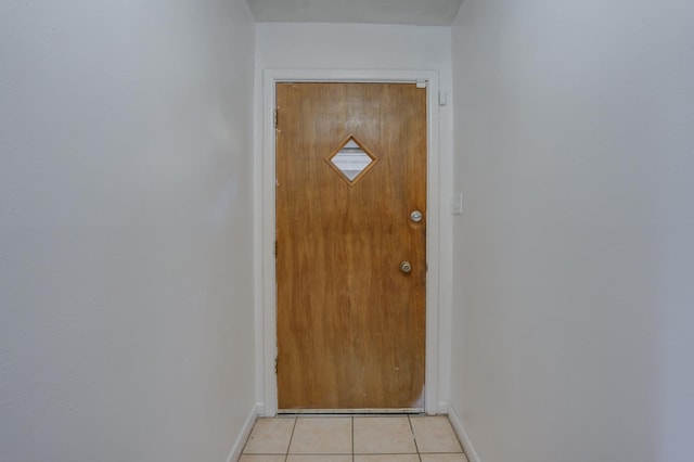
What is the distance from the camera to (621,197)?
2.52 feet

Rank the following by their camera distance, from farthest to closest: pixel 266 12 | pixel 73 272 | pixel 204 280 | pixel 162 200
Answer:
pixel 266 12, pixel 204 280, pixel 162 200, pixel 73 272

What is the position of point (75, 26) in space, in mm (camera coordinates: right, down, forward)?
(-565, -425, 704)

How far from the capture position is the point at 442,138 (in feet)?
6.68

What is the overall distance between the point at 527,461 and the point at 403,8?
2.17 m

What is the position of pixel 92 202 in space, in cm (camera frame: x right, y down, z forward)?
(-57, -6, 76)

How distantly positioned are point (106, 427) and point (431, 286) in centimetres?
165

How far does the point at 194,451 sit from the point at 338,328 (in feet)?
3.24

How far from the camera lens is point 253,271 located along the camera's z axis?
2.01 meters

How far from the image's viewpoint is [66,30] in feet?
2.24

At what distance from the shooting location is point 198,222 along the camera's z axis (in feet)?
4.23

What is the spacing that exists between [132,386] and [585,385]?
119 centimetres

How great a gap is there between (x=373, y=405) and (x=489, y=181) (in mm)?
1479

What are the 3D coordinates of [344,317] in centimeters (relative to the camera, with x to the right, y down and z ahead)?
(-2, 52, 206)

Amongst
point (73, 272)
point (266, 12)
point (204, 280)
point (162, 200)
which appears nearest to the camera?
point (73, 272)

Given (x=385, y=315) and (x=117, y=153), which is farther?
(x=385, y=315)

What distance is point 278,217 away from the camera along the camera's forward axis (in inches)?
80.4

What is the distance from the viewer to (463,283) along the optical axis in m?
1.83

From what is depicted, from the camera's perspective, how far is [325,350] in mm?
2062

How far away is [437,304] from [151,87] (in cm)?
176

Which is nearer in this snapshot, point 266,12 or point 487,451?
point 487,451

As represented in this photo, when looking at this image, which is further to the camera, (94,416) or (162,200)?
(162,200)

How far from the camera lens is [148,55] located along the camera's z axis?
37.4 inches
